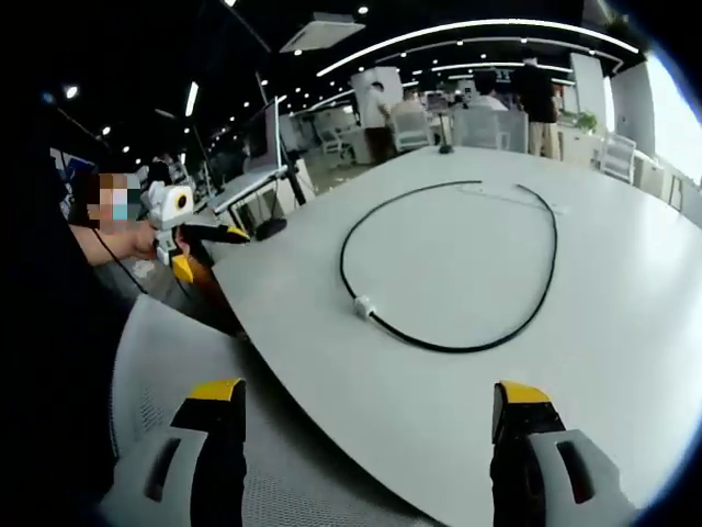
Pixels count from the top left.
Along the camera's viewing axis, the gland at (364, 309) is 12.1 inches out.
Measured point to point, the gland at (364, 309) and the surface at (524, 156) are 39.6 inches apart.
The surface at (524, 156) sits 29.2 inches from the camera.
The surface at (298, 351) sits 11.3 inches from the camera.
